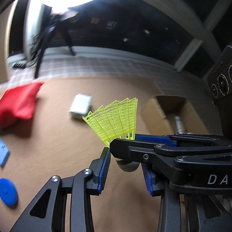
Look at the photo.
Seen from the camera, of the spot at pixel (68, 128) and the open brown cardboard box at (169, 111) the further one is the open brown cardboard box at (169, 111).
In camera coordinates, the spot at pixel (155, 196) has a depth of 0.16 m.
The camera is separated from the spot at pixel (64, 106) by 0.22 m.
